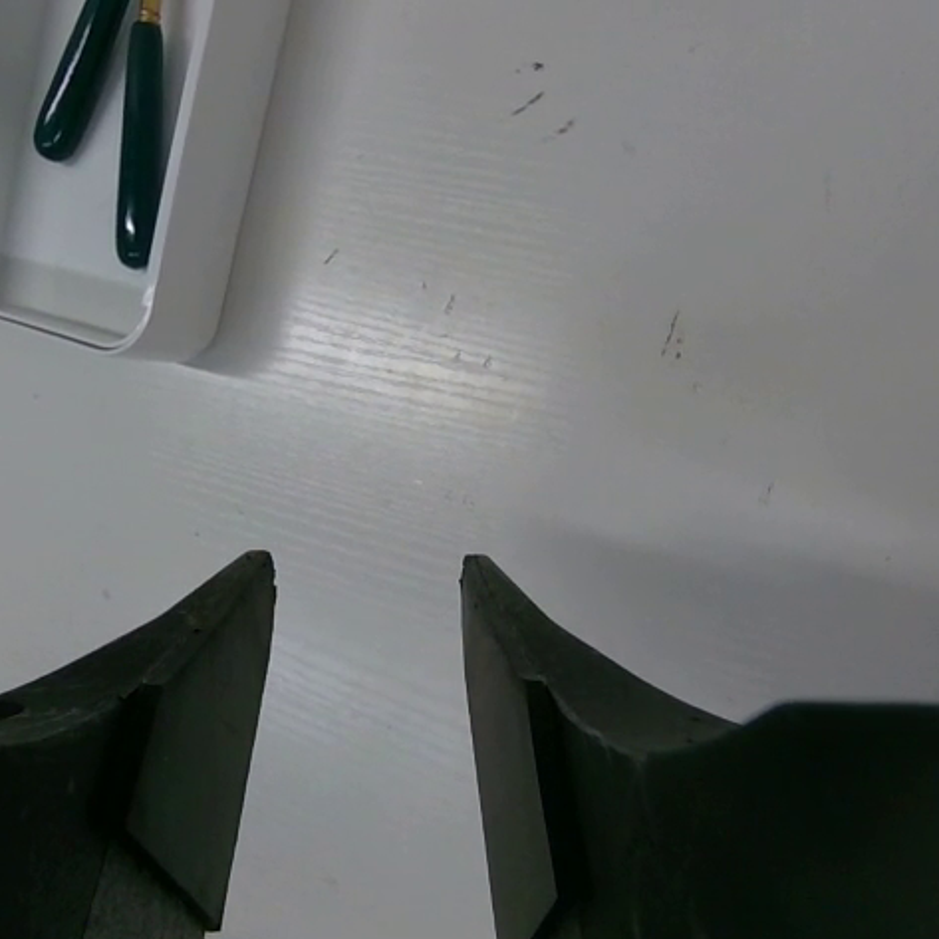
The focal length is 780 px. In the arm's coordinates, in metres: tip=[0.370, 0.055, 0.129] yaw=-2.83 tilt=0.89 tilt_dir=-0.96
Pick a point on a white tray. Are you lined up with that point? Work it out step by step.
White tray: pixel (4, 237)
Spot straight below the gripper: (499, 517)
Offset right in the image ≈ -0.202 m
Offset up in the image ≈ 0.108 m
Image right, in the arm's axes = (cos(yaw), sin(yaw)) = (cos(-2.83), sin(-2.83)) = (-0.952, -0.307)
Image up, in the arm's axes = (-sin(yaw), cos(yaw)) = (0.307, -0.952)
Move = offset right × image right + offset up × image up = -0.202 × (-0.952, -0.307) + 0.108 × (0.307, -0.952) = (0.225, -0.041) m
Target = tip + move = (0.370, 0.055) + (0.225, -0.041) = (0.595, 0.014) m
Length of the move = √(0.225² + (-0.041)²) = 0.229 m
Lined up (within 0.02 m)? 0.229 ≥ 0.02, so no
